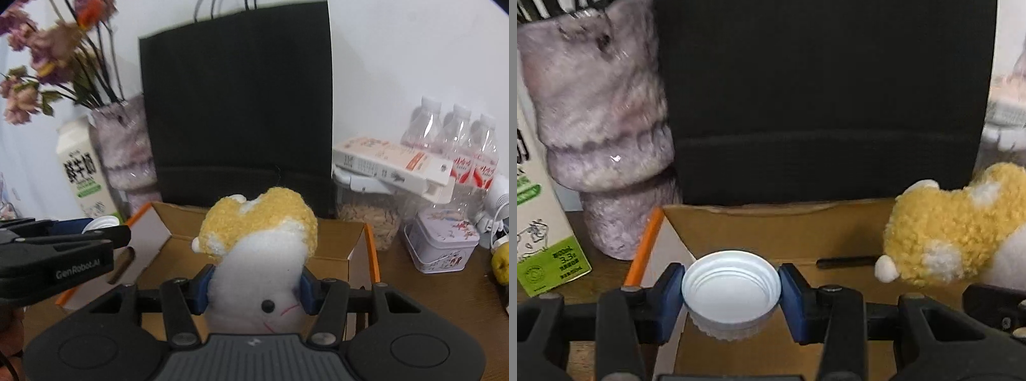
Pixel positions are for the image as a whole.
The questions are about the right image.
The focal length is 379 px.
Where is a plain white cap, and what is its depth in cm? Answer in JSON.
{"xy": [730, 290], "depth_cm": 13.3}
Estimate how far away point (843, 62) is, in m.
0.252
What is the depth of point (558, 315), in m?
0.084
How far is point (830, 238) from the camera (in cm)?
31.9
